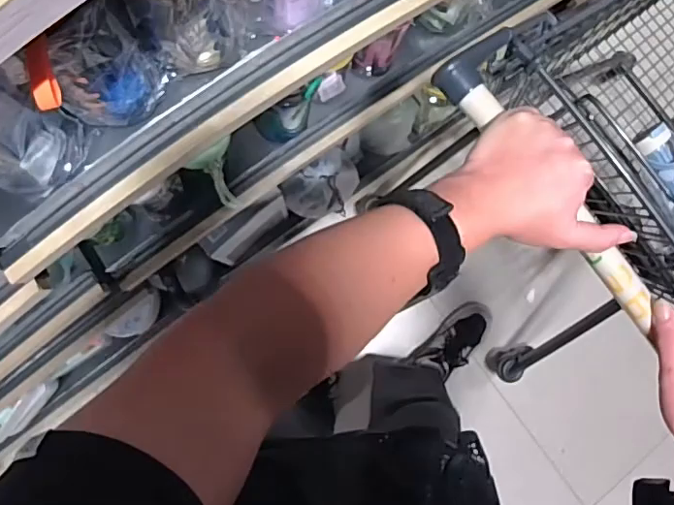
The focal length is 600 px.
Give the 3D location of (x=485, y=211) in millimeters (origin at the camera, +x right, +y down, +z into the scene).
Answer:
(105, -29, 416)

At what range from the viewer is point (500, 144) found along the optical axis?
17.14 inches

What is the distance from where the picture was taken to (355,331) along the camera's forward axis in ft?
1.126

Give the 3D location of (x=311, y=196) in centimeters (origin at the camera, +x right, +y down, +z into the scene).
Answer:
(-4.6, -9.9, 106.5)

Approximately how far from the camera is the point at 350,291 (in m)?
0.338

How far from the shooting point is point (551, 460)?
1.425 metres

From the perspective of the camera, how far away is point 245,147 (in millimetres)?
881

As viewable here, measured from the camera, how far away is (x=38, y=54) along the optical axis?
30.9 centimetres

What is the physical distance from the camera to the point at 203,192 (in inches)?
34.37

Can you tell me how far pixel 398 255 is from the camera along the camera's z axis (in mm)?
368

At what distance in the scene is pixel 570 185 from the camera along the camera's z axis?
42.2cm
